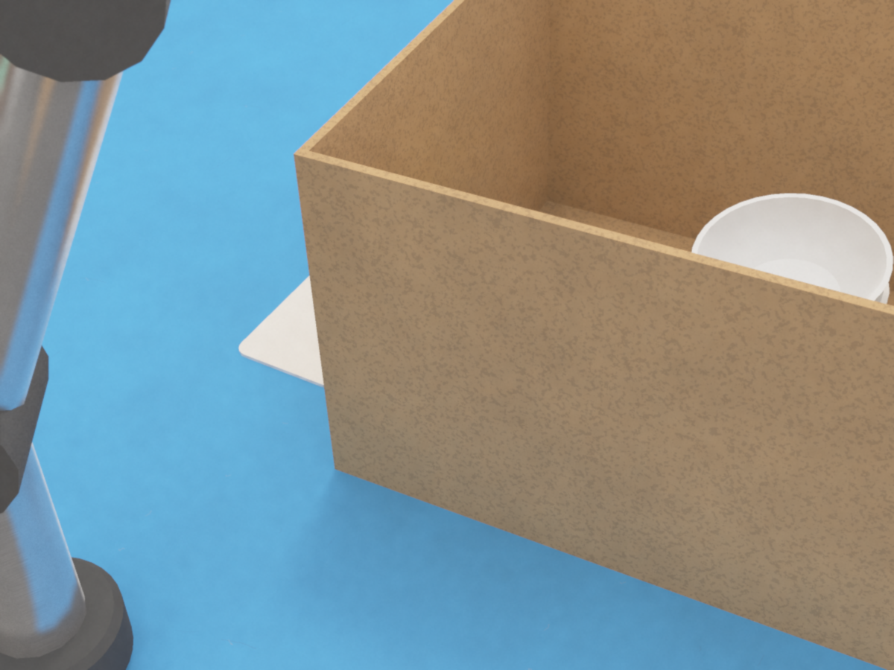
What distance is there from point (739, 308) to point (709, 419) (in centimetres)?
7.0

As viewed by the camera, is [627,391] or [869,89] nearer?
[627,391]

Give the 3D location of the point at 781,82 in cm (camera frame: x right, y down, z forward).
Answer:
(20.7, -15.7, 83.7)

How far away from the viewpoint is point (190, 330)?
0.892 metres

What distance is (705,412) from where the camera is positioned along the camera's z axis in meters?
0.625

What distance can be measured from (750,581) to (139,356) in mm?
416

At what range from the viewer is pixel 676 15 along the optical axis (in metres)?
0.843

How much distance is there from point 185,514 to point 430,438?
0.152 m

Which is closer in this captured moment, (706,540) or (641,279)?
(641,279)

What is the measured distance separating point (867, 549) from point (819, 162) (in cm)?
31.3

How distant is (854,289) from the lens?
70.7cm

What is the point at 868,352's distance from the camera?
56.1 centimetres

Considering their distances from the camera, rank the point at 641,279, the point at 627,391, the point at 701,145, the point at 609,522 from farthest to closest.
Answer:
the point at 701,145, the point at 609,522, the point at 627,391, the point at 641,279

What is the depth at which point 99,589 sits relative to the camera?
0.687m

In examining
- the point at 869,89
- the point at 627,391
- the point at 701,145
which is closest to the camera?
the point at 627,391

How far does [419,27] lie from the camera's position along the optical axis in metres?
1.191

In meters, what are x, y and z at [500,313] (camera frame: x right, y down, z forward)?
(0.026, -0.011, 0.648)

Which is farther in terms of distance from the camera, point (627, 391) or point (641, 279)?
point (627, 391)

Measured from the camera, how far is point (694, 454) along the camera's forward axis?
64.6 centimetres

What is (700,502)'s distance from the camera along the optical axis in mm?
664

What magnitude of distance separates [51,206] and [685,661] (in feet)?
1.280

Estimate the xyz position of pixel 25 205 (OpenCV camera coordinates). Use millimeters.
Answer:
(-151, -46, 484)

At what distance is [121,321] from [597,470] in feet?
1.224
